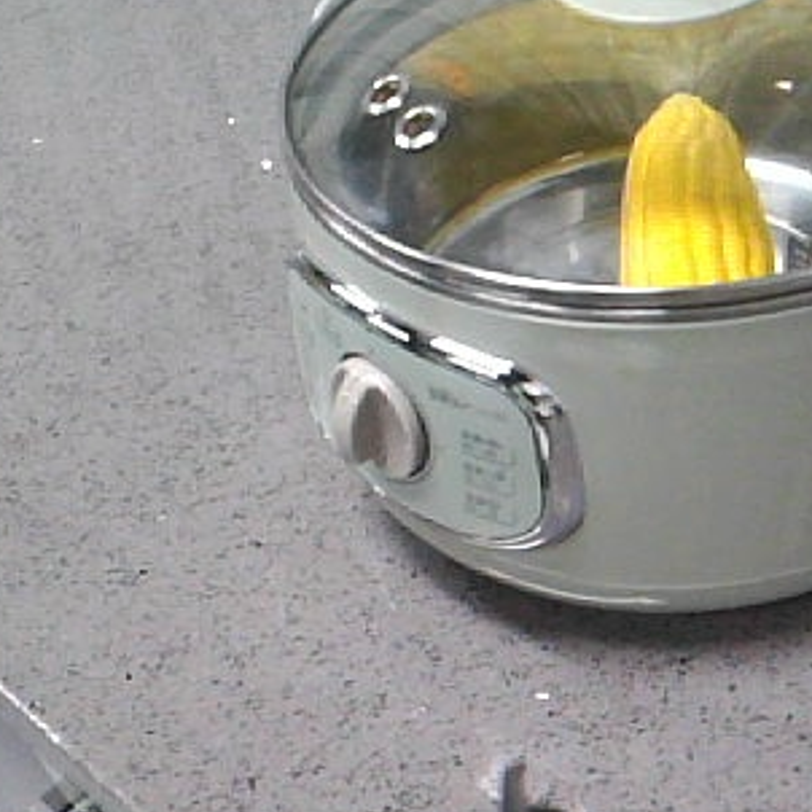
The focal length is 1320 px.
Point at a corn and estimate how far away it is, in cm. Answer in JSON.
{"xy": [695, 227], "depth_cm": 41.9}
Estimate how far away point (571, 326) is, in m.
0.337
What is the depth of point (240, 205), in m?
0.633
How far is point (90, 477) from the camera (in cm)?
51.5
